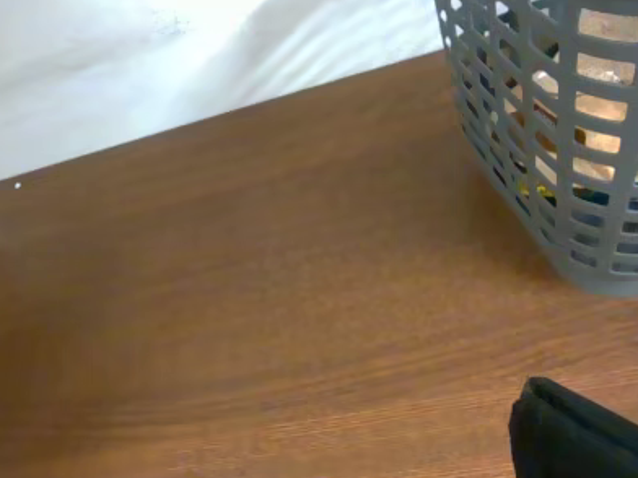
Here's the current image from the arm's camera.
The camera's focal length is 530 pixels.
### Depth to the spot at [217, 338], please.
459 millimeters.

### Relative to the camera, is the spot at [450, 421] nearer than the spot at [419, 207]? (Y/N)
Y.

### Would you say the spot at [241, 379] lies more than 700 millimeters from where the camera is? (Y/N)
N.

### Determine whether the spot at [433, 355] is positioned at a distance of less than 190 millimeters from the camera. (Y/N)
N.

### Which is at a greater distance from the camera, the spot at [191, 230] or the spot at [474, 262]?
The spot at [191, 230].

